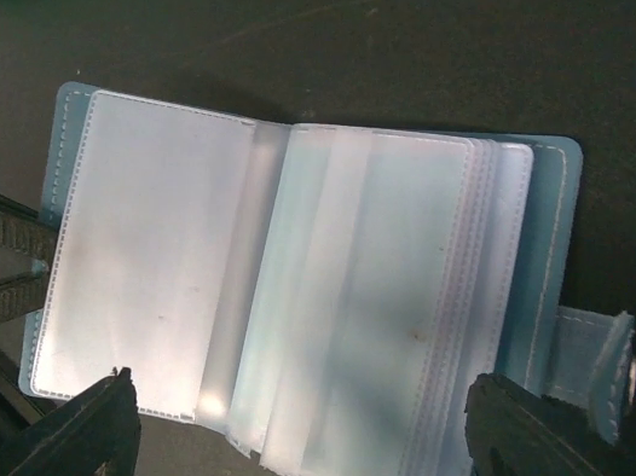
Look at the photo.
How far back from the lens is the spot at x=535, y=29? 12.9 centimetres
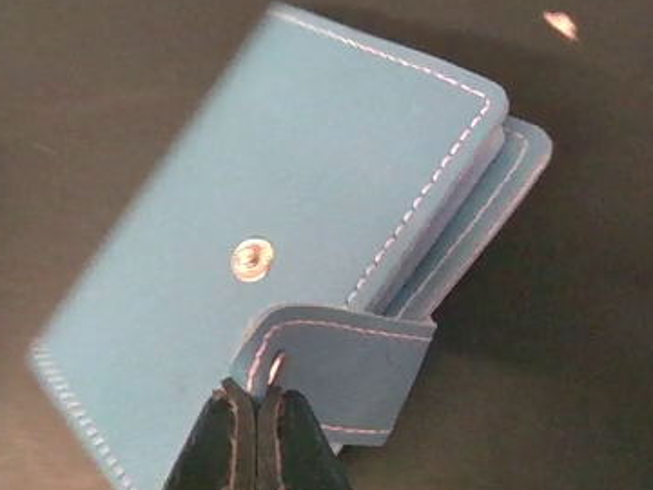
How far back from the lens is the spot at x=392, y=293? 14.3 centimetres
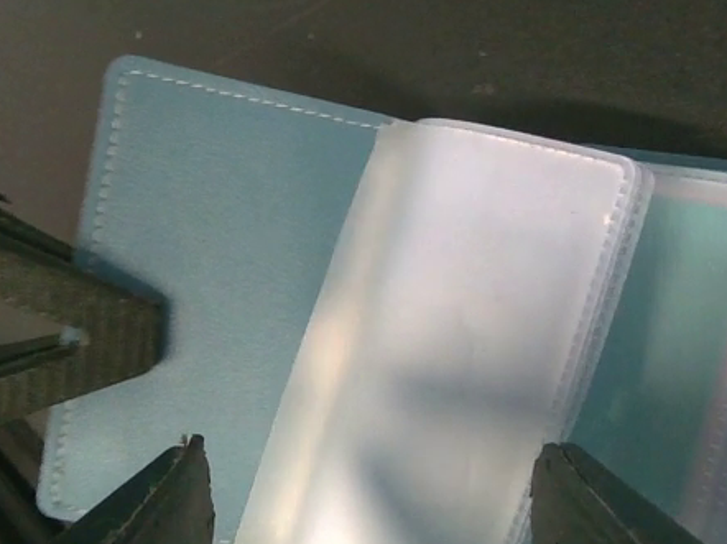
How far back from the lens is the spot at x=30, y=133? 24.5 centimetres
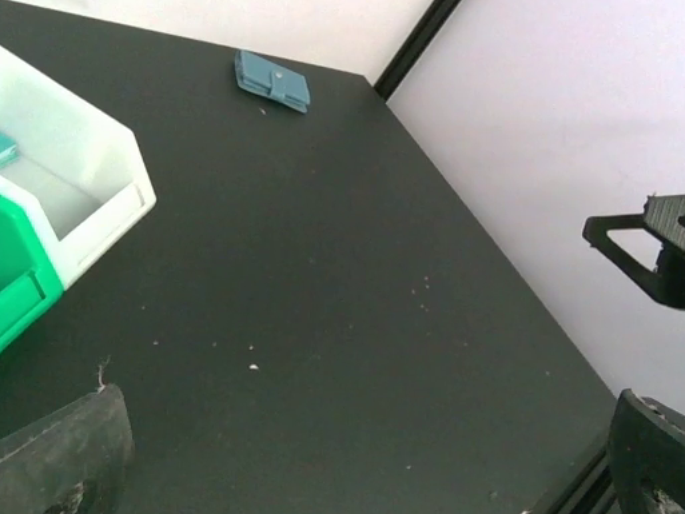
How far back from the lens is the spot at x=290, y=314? 49.1 centimetres
